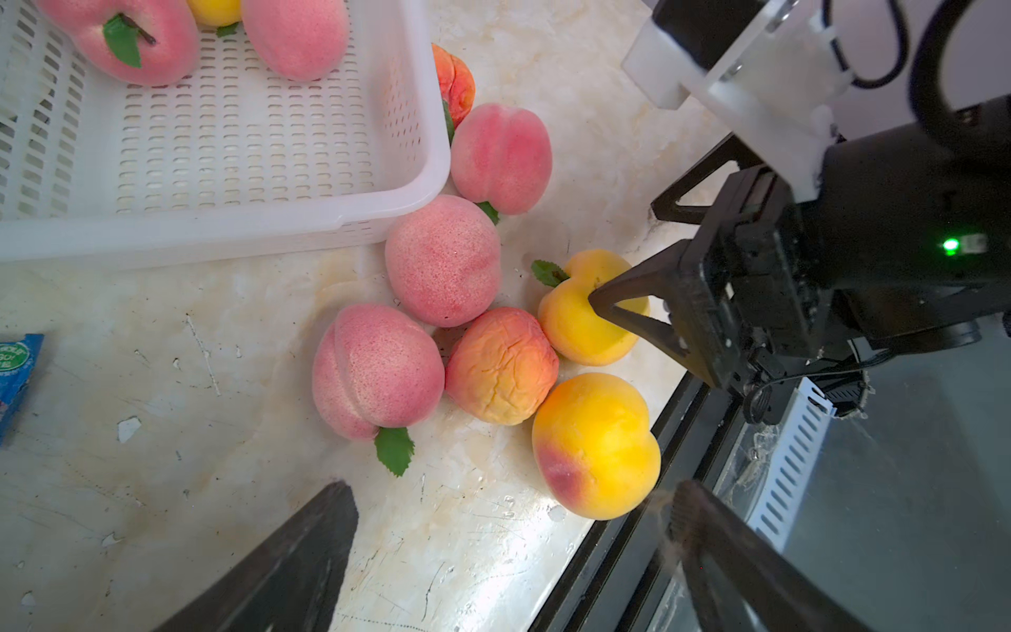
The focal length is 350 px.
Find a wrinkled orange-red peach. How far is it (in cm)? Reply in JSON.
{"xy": [503, 361], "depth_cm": 21.0}
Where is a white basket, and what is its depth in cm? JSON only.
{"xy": [237, 163], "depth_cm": 27.0}
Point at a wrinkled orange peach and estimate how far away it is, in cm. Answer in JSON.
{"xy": [458, 86], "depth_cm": 28.8}
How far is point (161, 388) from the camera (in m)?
0.221
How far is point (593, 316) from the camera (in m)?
0.236
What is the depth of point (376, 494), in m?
0.232
